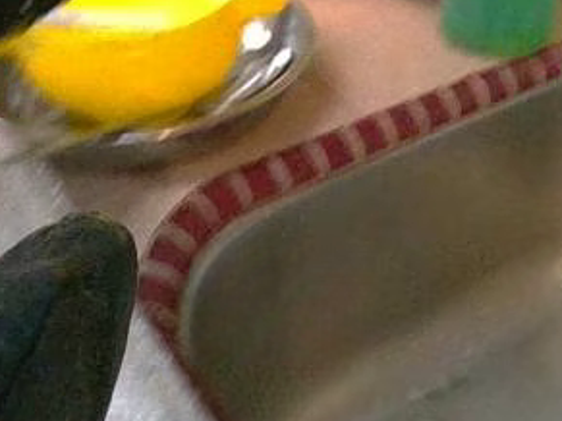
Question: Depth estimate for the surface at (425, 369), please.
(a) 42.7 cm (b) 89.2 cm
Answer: a

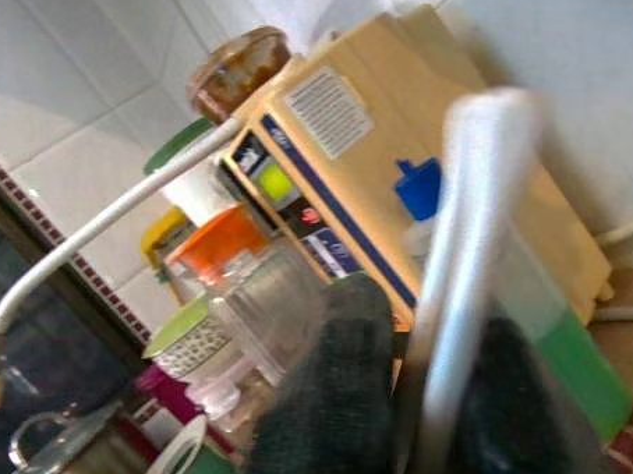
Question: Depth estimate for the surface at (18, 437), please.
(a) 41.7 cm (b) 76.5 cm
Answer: b

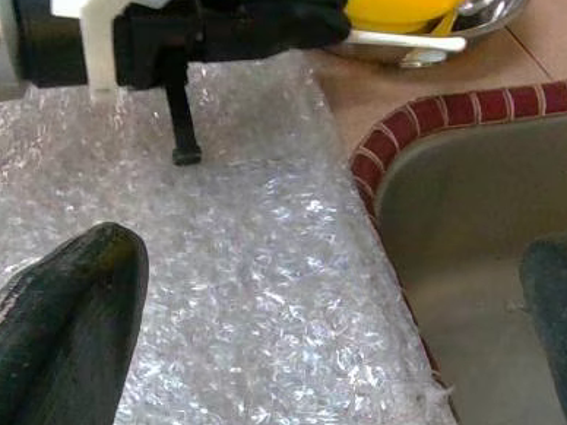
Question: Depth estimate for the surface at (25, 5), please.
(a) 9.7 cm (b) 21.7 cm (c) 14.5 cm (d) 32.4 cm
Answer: b

